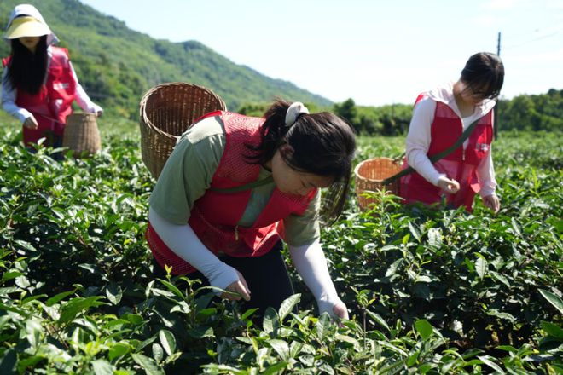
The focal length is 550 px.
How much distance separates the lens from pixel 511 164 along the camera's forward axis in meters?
7.85

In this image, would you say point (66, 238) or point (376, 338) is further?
point (66, 238)

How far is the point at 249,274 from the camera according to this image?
7.45 ft

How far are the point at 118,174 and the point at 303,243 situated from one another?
2.17 meters

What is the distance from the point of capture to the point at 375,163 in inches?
150

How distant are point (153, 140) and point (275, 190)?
67 centimetres

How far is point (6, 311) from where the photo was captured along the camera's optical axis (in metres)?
1.35

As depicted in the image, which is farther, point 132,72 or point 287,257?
point 132,72

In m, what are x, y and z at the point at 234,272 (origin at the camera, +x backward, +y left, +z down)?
(-1.83, 0.16, 0.28)

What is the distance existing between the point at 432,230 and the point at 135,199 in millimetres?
1496

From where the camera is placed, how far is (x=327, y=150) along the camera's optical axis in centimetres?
171

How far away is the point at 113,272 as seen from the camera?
7.48ft

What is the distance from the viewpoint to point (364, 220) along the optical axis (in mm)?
2697

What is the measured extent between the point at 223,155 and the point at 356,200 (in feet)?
8.22

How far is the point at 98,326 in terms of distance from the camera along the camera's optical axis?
1.39 m

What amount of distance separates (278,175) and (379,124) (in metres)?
33.5

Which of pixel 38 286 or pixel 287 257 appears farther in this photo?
pixel 287 257

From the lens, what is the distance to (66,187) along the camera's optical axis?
2.77 m

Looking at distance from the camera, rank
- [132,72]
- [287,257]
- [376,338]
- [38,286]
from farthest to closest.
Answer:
[132,72] → [287,257] → [38,286] → [376,338]

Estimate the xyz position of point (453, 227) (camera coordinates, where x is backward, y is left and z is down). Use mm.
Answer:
(-2357, -733, 169)

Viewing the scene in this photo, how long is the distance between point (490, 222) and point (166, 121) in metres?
1.61

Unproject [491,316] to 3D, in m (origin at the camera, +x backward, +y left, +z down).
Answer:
(-2.22, -0.84, 0.52)

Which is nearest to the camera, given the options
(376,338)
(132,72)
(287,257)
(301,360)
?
(301,360)
